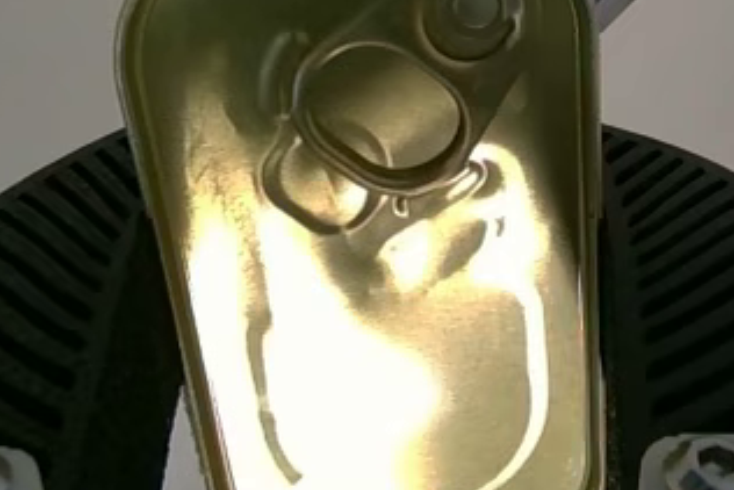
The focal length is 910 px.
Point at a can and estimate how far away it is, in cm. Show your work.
Position in the image: (358, 75)
Opposite edges: (165, 270), (598, 212)
Size in pixels = √((598 - 165)² + (270 - 212)²) = 437 px
True size ≈ 5.3 cm
Depth = focal length · true size / size in pixels = 910 · 5.3 / 437 = 11.0 cm
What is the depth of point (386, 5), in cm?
10.5
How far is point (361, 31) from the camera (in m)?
0.105
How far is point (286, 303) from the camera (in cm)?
11.1
